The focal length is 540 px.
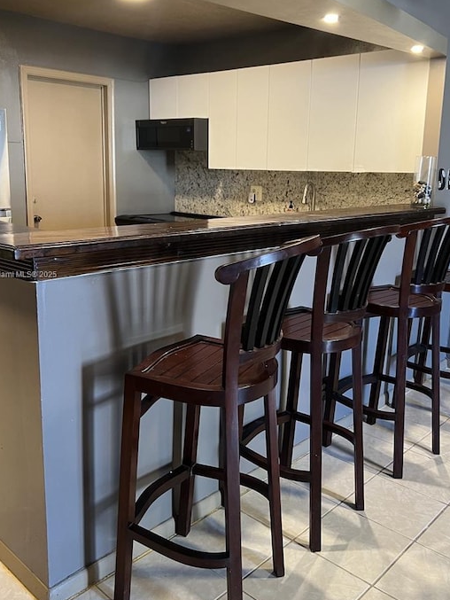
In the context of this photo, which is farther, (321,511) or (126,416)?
(321,511)

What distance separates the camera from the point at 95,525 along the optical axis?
6.08ft

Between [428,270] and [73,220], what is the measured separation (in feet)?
9.80

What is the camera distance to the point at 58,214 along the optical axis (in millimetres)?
4371

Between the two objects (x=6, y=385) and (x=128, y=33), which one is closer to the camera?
(x=6, y=385)

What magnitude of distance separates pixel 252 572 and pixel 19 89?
351 centimetres

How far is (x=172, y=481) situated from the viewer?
6.21 ft

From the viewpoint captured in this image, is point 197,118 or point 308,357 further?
point 197,118

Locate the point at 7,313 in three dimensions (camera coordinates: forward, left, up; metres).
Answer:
(1.67, 0.67, -0.04)

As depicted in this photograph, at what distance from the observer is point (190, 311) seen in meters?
2.02

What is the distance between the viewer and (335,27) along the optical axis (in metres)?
2.52

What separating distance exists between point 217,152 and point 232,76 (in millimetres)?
593

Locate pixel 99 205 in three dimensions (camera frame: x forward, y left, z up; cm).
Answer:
(465, 109, 82)

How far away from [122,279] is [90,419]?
464 millimetres

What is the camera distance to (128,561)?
174 centimetres

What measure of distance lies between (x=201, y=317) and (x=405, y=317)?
3.11 ft

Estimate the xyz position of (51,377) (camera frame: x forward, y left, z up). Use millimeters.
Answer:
(1626, 518, -232)

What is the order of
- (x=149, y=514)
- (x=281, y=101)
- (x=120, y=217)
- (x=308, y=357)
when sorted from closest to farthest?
(x=149, y=514) → (x=308, y=357) → (x=281, y=101) → (x=120, y=217)

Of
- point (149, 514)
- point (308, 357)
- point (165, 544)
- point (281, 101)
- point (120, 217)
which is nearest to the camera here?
point (165, 544)

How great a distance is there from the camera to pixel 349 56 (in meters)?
3.38

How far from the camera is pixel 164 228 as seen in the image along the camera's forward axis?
194 centimetres

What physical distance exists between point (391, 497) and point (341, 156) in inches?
85.1

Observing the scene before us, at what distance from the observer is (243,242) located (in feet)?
6.84
